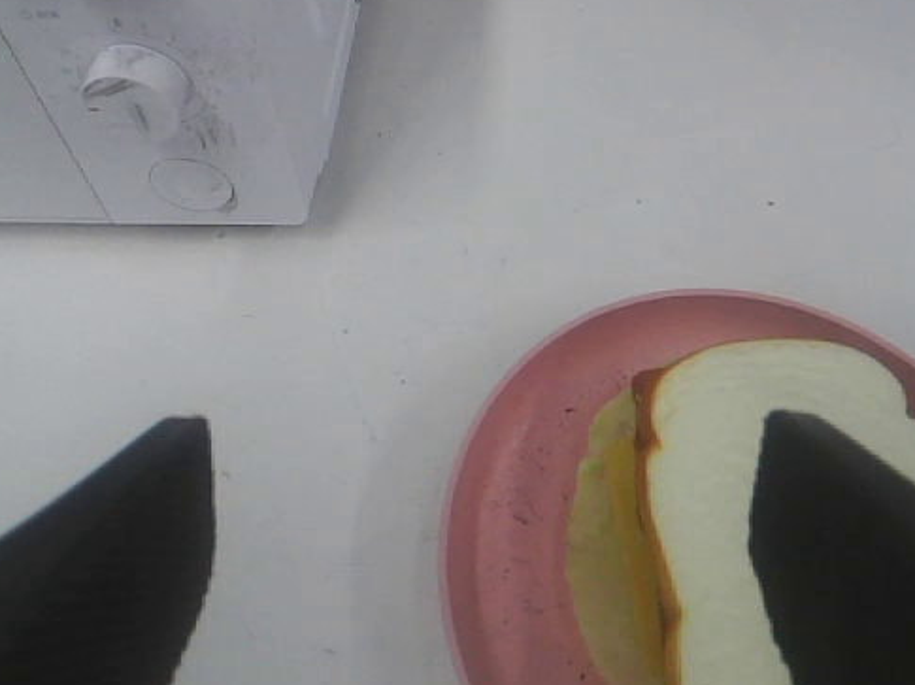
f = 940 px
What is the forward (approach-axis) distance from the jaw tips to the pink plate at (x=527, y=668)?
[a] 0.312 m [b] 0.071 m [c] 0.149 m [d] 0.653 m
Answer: c
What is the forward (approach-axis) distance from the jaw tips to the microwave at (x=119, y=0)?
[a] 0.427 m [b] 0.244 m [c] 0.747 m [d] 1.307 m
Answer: b
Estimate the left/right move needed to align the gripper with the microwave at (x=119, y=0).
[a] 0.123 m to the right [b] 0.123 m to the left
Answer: b
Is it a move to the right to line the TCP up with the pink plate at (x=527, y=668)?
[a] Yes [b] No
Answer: a
